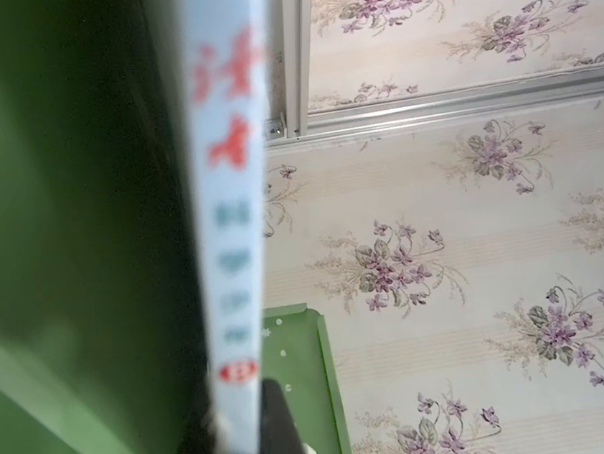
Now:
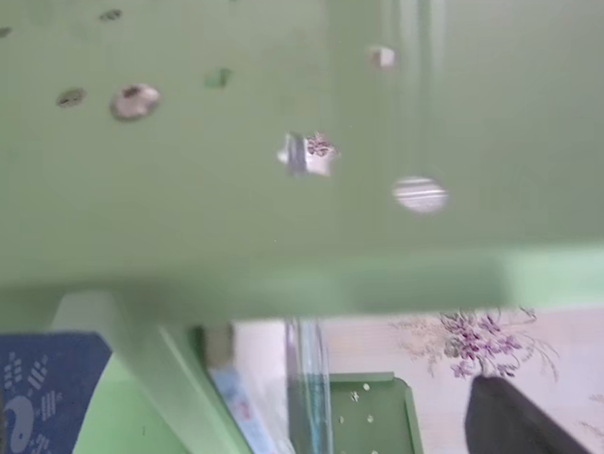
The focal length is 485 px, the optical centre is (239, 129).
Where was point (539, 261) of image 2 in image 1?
moved
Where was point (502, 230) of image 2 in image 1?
moved
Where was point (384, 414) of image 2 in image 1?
[297, 347]
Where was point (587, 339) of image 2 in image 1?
[491, 261]
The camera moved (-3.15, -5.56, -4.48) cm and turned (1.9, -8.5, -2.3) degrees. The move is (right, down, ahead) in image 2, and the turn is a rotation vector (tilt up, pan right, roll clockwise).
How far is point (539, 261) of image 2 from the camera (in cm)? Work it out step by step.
In image 1: it moved, so can't triangulate
Depth by eye ≈ 5.6 cm
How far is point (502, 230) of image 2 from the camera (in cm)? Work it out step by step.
In image 1: it moved, so can't triangulate
Depth by eye ≈ 5.8 cm
